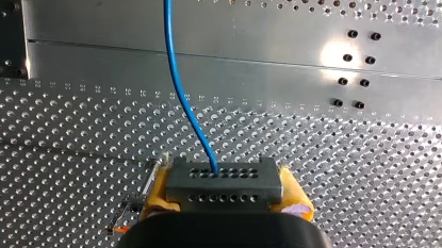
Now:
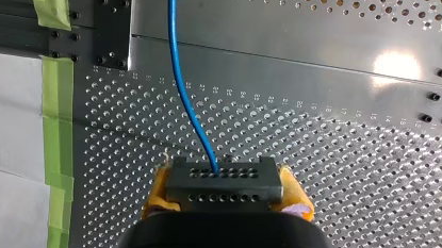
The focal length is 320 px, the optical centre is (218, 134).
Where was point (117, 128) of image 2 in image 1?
[26, 142]
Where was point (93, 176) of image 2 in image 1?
[7, 196]
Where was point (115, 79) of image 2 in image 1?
[16, 89]
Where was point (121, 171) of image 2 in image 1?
[38, 188]
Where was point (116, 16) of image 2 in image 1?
[7, 21]
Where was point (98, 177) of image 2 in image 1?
[13, 197]
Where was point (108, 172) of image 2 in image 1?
[23, 191]
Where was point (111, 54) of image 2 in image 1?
[7, 63]
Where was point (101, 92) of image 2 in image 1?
[3, 104]
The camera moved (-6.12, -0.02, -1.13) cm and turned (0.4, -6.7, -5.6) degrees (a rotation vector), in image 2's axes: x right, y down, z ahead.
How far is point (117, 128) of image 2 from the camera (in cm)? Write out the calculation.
Match in image 1: (26, 142)
Lens distortion: small
Without the rotation = (26, 142) rotated by (-0.4, 6.7, 5.6) degrees = (74, 128)
Shift in x = 74 − 117 = -43 px
Pixels from centre = 74 − 218 = -144 px
Depth = (focal length × move right − pixels from centre × move ahead) / shift = (320 × (-6.12) − (-144) × (-1.13)) / (-43) = (-1958.4 − 162.72) / (-43) = -2121.12 / (-43) = 49.3 cm
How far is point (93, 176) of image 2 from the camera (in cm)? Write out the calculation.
Match in image 1: (7, 196)
Lens distortion: small
Without the rotation = (7, 196) rotated by (-0.4, 6.7, 5.6) degrees = (52, 176)
Shift in x = 52 − 93 = -41 px
Pixels from centre = 52 − 218 = -166 px
Depth = (focal length × move right − pixels from centre × move ahead) / shift = (320 × (-6.12) − (-166) × (-1.13)) / (-41) = (-1958.4 − 187.58) / (-41) = -2145.98 / (-41) = 52.3 cm
